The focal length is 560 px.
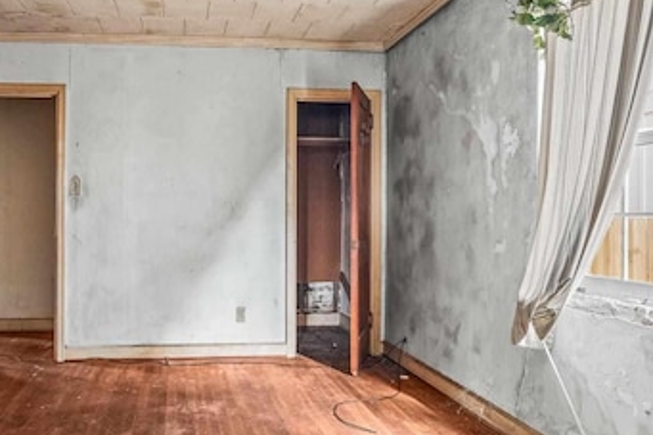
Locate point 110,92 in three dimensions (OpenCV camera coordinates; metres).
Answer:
(-1.79, -1.03, 4.33)

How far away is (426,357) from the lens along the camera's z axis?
13.8ft

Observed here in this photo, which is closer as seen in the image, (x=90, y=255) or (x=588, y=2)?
(x=588, y=2)

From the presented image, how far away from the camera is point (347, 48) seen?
4861 millimetres

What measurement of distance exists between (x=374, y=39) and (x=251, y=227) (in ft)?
6.16

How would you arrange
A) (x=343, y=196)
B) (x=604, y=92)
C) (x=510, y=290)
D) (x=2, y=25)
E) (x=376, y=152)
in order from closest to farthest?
(x=604, y=92)
(x=510, y=290)
(x=2, y=25)
(x=376, y=152)
(x=343, y=196)

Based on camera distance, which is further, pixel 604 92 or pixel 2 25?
pixel 2 25

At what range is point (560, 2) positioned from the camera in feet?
8.84

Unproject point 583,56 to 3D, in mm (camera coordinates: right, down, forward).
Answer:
(1036, -673, 2565)

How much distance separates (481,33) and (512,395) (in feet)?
6.73

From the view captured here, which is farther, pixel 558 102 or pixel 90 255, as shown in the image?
pixel 90 255

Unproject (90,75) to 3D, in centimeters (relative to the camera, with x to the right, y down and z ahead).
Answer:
(-194, -117, 428)

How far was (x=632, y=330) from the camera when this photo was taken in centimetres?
245

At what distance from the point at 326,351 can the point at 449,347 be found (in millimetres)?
1394

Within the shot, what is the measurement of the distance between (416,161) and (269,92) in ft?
4.41

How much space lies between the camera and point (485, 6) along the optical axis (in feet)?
11.3

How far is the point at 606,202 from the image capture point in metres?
2.41

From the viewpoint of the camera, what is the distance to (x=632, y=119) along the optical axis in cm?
232

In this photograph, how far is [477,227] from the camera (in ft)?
11.7

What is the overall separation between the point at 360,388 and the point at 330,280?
6.74ft

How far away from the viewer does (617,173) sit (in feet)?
7.76

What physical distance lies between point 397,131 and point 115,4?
7.99 ft

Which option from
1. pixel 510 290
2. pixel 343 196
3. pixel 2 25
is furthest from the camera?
pixel 343 196
